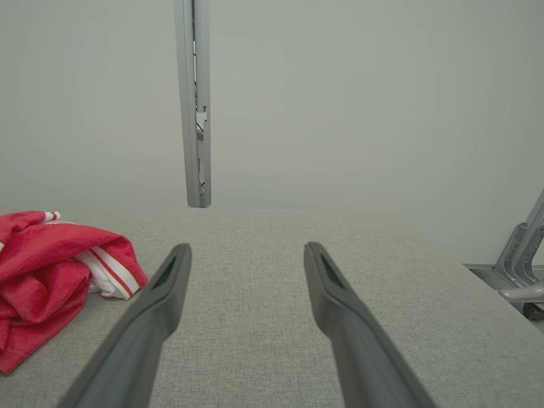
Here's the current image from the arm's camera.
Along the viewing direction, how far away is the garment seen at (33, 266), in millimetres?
195 millimetres
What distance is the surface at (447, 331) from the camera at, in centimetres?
27.5 centimetres
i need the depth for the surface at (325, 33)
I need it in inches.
24.9 inches
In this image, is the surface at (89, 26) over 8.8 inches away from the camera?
Yes
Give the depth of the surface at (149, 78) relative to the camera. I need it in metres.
0.611 metres
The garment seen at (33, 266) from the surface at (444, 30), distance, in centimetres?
85.8 centimetres
